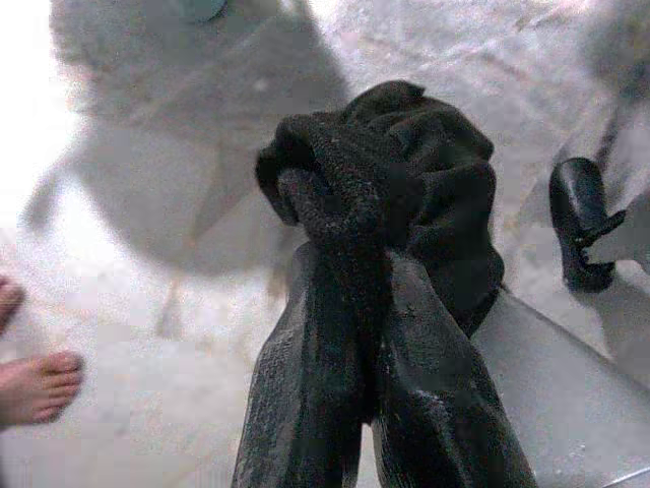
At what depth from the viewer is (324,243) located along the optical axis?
0.067m

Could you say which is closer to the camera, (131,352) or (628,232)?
(628,232)

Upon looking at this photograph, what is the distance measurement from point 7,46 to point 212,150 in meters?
0.350

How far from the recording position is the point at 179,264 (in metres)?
0.625

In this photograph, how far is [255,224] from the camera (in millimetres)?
614

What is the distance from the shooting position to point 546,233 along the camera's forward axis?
1.970 feet

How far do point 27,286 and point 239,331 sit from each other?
341mm

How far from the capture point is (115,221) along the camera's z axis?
2.059 ft

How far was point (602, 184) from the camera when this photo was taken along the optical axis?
576 millimetres

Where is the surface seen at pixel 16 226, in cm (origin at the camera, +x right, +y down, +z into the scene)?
(-48.2, -2.5, 63.2)

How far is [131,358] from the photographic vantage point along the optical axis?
64.2 centimetres

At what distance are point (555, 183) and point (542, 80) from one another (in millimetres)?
146

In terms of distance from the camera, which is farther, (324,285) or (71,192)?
(71,192)

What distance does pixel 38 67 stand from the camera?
615 millimetres

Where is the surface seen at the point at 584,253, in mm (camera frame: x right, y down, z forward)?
(360, 16, 573)

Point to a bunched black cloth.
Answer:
(427, 173)

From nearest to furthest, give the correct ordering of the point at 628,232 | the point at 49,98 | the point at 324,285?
1. the point at 324,285
2. the point at 628,232
3. the point at 49,98

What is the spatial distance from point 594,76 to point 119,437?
899mm
